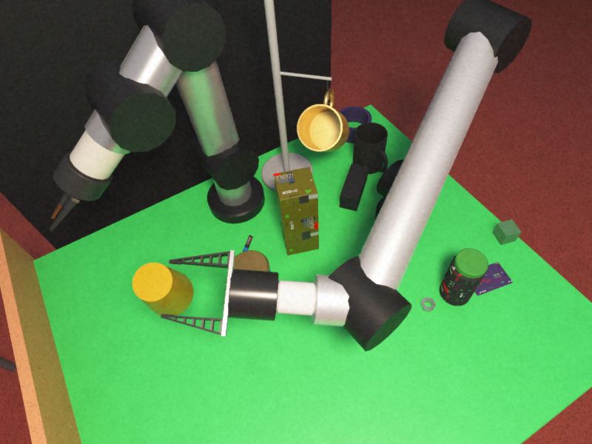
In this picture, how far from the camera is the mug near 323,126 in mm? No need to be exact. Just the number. 948
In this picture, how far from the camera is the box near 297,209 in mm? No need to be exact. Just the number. 833
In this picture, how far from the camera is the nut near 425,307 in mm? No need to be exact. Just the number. 859
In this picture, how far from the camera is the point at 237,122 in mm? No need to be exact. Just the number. 1327
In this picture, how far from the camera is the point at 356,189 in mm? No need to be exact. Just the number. 1002
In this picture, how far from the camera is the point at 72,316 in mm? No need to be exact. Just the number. 905
